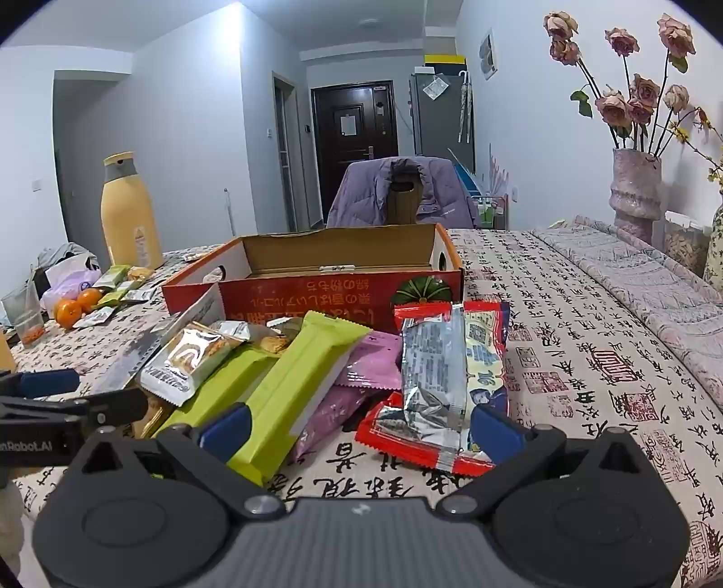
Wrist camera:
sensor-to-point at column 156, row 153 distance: 2.46 m
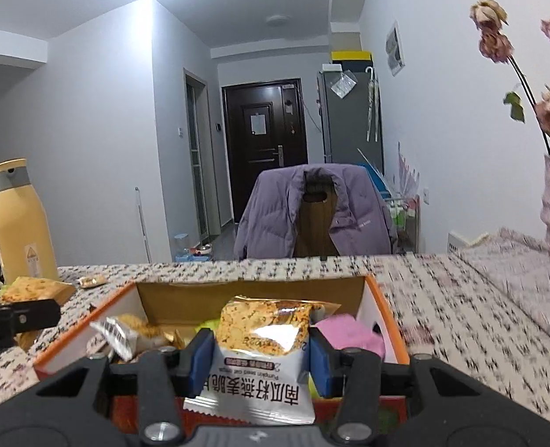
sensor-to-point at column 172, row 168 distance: 2.96 m
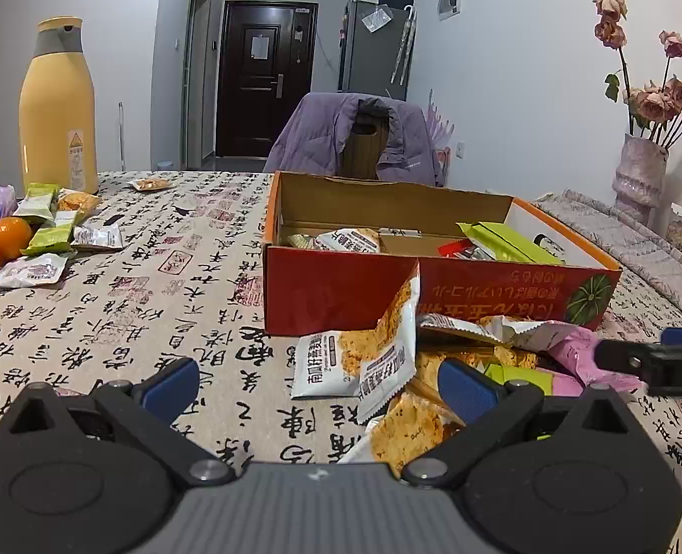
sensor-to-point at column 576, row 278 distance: 0.27 m
